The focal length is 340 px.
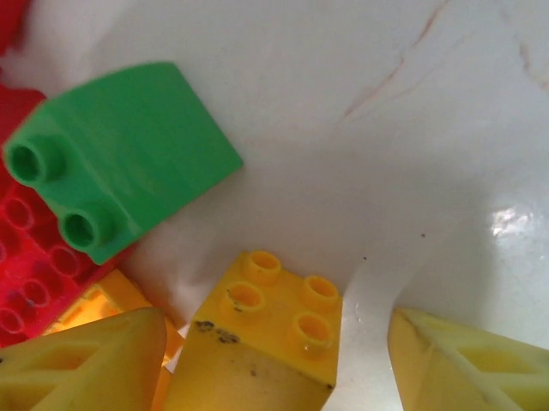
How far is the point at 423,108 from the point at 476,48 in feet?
0.048

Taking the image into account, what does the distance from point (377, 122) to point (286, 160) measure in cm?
2.3

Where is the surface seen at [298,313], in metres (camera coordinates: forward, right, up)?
(0.072, 0.005, -0.023)

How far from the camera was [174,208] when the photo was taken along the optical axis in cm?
6.9

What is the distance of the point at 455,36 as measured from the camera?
0.068 meters

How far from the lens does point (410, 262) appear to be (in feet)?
0.279

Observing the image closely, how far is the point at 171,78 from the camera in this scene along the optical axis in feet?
0.263

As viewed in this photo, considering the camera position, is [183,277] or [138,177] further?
[183,277]

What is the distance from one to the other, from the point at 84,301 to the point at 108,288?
1.0 cm

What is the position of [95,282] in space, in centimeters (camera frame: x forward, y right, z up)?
(9.3, -4.9, -2.2)

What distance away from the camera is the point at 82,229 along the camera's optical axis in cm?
6.9

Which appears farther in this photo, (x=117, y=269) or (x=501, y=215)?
(x=117, y=269)

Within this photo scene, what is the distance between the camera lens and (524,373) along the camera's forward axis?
0.064 meters

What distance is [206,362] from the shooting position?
0.229 ft

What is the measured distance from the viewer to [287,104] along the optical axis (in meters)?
0.080

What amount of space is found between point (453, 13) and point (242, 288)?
72 millimetres

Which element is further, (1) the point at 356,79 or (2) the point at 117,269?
(2) the point at 117,269

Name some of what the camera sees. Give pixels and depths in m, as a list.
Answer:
- red brick (26, 258): 0.090 m
- green brick (121, 154): 0.065 m
- yellow brick (262, 330): 0.070 m
